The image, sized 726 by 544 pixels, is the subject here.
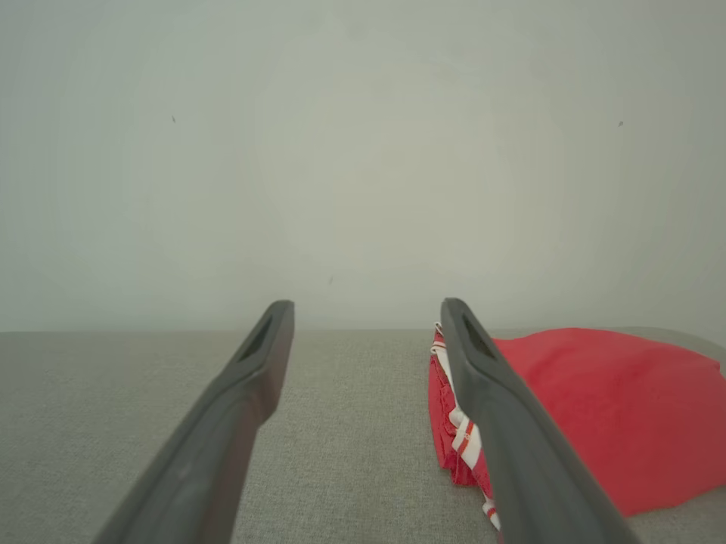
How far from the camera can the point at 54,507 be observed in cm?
23.4

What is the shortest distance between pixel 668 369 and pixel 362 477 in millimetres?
231

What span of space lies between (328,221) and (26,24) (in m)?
0.457

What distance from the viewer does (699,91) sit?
379mm

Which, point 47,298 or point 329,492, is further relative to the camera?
point 47,298

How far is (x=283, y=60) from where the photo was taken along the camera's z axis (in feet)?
1.431

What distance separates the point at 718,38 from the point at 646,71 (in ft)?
0.245

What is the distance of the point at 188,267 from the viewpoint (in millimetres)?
568

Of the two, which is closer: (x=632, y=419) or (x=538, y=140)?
(x=632, y=419)

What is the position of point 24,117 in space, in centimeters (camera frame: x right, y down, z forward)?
(-47.0, -21.5, 51.7)

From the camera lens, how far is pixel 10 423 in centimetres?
30.8

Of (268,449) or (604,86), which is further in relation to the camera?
(604,86)

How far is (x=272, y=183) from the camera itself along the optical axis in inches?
19.62

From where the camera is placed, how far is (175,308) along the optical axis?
600 millimetres

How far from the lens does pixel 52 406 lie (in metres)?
0.325

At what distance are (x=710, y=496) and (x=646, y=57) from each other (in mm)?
416

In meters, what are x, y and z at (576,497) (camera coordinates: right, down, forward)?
(0.033, 0.035, 0.055)

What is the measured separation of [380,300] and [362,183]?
0.168 m

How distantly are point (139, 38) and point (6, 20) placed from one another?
19.0cm

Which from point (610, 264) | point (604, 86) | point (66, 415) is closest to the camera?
point (66, 415)

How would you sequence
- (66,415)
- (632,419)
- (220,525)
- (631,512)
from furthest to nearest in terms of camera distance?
(66,415) → (632,419) → (631,512) → (220,525)

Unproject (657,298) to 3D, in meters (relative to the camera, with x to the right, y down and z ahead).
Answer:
(0.397, 0.036, 0.477)

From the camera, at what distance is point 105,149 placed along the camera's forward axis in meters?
0.517
